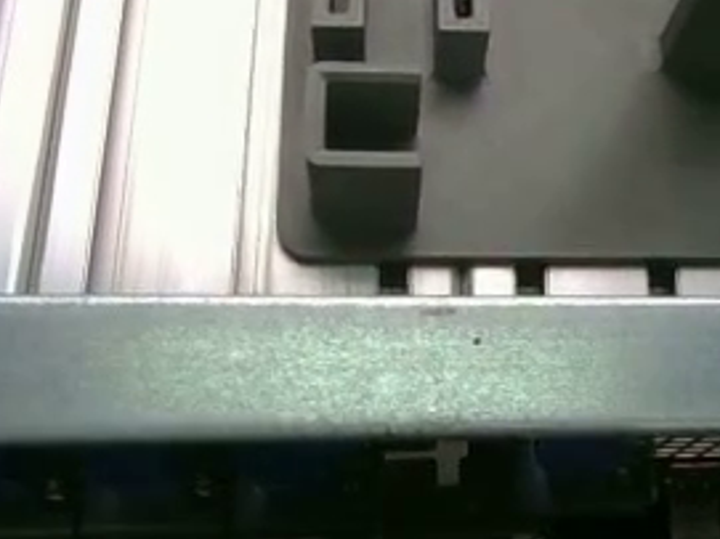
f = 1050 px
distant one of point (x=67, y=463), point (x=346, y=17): point (x=346, y=17)
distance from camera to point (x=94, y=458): 15.1 cm
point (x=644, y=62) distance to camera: 32.8 cm
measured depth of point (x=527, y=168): 31.7 cm
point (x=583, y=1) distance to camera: 33.6 cm
